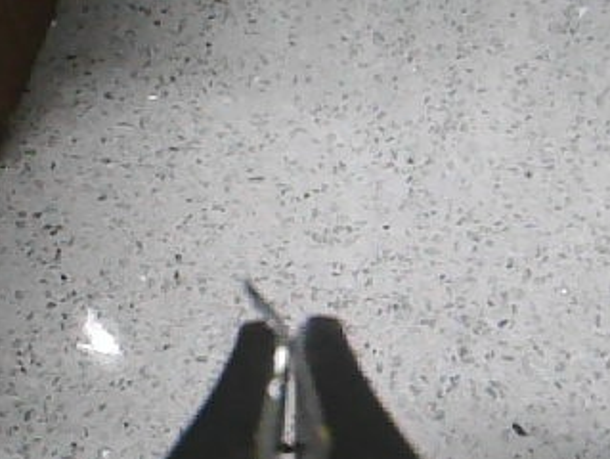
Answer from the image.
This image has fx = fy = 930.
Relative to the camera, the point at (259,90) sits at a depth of 29.6 cm.
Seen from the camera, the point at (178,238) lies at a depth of 27.7 cm.
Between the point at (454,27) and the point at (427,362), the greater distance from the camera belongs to the point at (454,27).
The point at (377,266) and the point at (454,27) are 8.8 cm apart.
